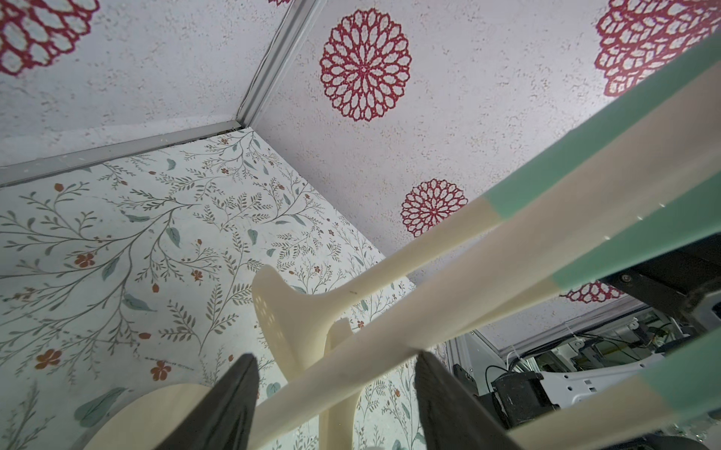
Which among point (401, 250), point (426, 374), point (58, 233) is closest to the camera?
point (426, 374)

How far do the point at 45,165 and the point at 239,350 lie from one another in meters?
0.30

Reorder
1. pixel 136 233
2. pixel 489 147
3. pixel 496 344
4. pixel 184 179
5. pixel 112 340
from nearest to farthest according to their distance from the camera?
pixel 112 340 → pixel 136 233 → pixel 184 179 → pixel 489 147 → pixel 496 344

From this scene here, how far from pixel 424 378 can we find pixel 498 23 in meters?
0.62

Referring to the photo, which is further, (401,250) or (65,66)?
(65,66)

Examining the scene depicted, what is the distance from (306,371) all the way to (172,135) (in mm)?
492

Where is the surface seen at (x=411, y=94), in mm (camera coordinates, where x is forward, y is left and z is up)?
(565, -153, 270)

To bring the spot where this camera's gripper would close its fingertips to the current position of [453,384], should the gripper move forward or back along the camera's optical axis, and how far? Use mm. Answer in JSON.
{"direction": "back", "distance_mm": 23}

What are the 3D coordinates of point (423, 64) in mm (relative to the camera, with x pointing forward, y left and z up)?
(534, -172, 315)

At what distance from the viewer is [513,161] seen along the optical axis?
1.867 feet

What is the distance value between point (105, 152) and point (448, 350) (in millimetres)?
762

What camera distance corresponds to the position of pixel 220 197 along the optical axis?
1.379ft

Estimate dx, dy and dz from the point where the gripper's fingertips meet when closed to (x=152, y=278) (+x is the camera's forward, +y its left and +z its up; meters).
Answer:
(0.190, 0.215, -0.009)

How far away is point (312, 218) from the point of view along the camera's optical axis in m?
0.56

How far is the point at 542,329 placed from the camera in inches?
29.60

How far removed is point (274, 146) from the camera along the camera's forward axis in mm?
696

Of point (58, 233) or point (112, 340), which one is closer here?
point (112, 340)

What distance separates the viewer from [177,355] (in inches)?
10.10

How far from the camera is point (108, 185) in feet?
1.04

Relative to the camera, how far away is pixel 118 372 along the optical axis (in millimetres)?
223

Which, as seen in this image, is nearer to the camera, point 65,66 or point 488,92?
point 65,66

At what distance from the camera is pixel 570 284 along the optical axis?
0.301 feet

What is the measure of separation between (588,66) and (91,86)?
78.4cm

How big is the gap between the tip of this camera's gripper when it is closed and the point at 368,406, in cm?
33.3

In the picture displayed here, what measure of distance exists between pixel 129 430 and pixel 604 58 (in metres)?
0.83

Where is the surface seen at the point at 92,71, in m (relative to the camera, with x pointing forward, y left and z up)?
(0.285, 0.284, 0.162)

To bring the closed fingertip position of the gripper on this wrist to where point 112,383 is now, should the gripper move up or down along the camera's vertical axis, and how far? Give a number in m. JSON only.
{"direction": "down", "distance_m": 0.079}
